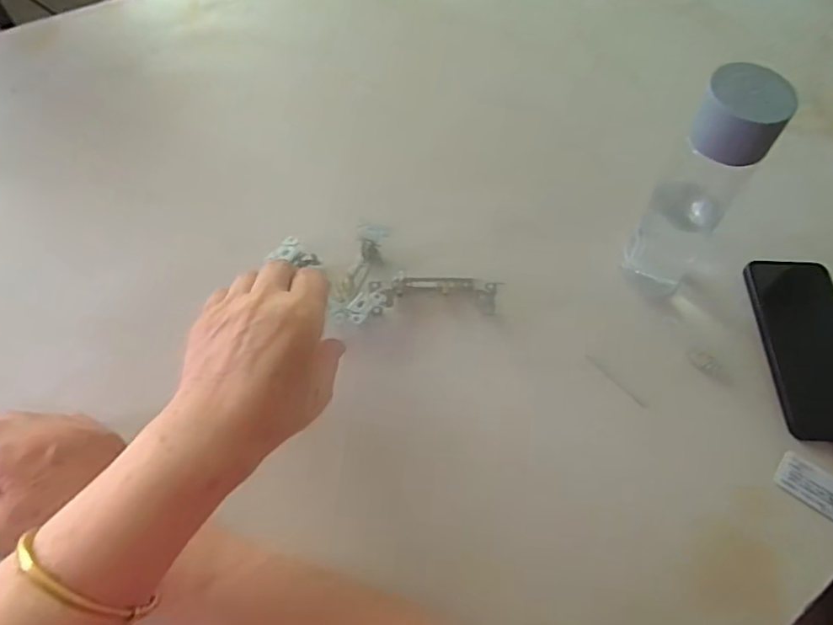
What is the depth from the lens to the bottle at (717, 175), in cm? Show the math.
Edge pixels: (770, 69), (631, 276)
Actual span parallel to the image plane: about 18.5 cm
Span in pixels = sqrt((770 - 631)^2 + (276 - 69)^2) = 249 px
Focal length: about 560 px
Distance = focal length * actual span / span in pixels = 560 * 18.5 / 249 = 41.6 cm
